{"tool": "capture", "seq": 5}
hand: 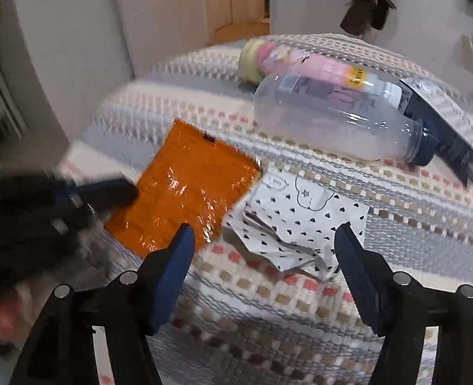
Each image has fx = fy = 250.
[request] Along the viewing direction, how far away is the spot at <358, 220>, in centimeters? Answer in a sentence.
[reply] It's roughly 15.1 centimeters from the lens.
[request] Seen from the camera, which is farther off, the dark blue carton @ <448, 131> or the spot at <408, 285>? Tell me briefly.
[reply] Farther: the dark blue carton @ <448, 131>
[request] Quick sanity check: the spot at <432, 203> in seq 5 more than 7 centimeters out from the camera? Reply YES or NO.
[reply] YES
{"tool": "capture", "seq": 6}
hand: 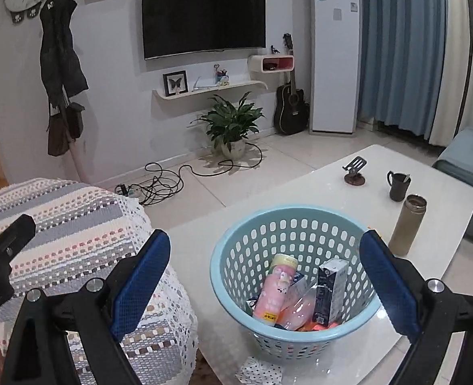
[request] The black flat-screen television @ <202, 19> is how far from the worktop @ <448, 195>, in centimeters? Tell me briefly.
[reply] Straight line: 195.8 centimeters.
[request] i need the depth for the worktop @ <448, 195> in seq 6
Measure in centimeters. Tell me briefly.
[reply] Maybe 77.7 centimeters.
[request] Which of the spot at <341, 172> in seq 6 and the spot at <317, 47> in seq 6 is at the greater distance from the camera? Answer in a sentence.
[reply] It would be the spot at <317, 47> in seq 6.
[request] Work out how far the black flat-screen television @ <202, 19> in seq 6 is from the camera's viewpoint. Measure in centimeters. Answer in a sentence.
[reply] The depth is 155.7 centimeters.
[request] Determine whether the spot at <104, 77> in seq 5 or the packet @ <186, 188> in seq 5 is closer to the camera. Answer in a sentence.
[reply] I'd say the packet @ <186, 188> in seq 5.
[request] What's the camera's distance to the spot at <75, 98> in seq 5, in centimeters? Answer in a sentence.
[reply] It's roughly 127.9 centimeters from the lens.
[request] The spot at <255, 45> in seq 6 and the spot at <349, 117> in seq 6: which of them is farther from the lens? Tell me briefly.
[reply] The spot at <349, 117> in seq 6, by depth.
